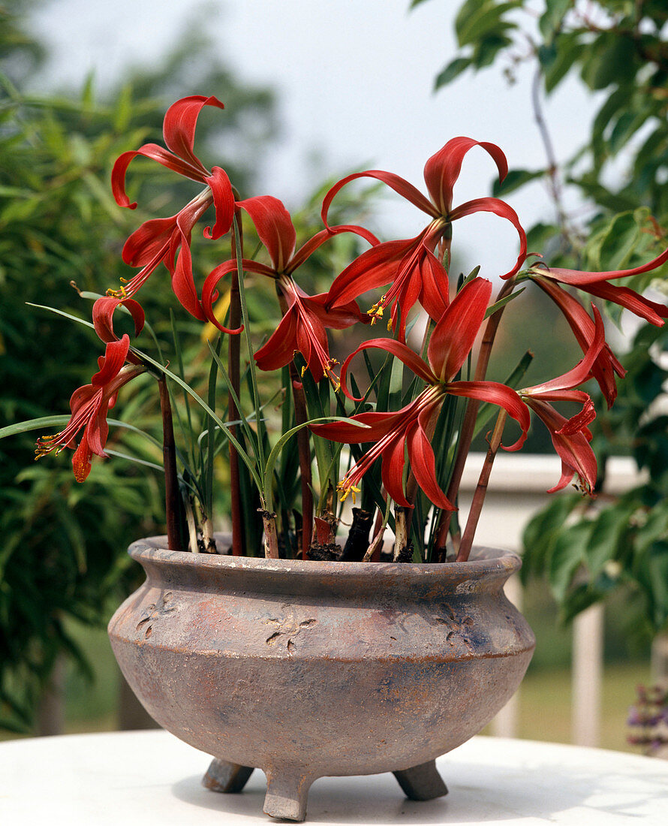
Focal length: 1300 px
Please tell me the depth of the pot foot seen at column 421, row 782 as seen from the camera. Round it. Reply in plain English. Its depth is about 84 cm.
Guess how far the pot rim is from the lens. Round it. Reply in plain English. Roughly 74 cm from the viewpoint.
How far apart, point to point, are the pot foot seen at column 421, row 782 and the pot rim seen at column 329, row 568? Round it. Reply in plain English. About 19 cm, straight-line.
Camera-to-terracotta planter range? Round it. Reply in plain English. Approximately 73 cm.
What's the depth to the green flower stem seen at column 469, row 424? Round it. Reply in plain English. Estimated at 80 cm.
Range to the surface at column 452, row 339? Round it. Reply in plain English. The surface at column 452, row 339 sits about 72 cm away.
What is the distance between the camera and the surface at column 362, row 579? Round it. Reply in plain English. It's roughly 74 cm from the lens.
